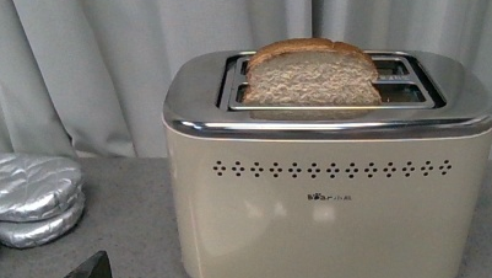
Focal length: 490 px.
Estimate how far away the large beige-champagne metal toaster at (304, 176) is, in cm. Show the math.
Physical size ≈ 23.7 cm
Endpoints: (171, 176), (484, 176)
Size in pixels = 484 − 171 = 313 px
Distance = focal length × physical size / size in pixels = 490 × 23.7 / 313 = 37.1 cm
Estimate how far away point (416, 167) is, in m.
0.347
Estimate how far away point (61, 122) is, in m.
0.628
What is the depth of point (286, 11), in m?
0.562
